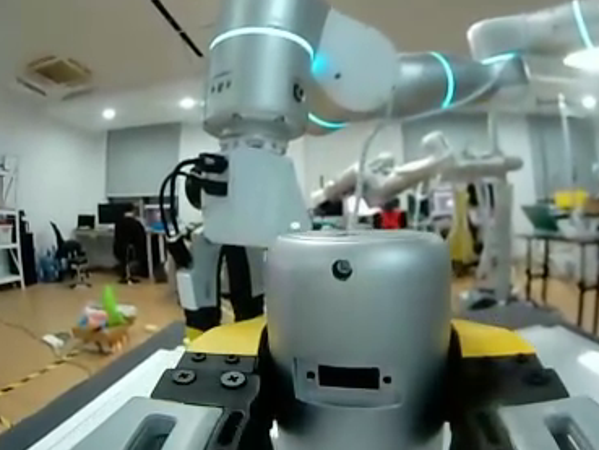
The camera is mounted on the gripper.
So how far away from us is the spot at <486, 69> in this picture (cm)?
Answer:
45.8 centimetres
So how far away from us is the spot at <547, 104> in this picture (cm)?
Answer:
375.9 centimetres
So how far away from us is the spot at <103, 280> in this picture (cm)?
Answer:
438.4 centimetres
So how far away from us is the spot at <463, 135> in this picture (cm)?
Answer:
441.8 centimetres
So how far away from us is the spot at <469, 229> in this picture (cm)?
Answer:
394.1 centimetres
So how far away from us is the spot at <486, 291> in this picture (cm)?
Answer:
195.6 centimetres
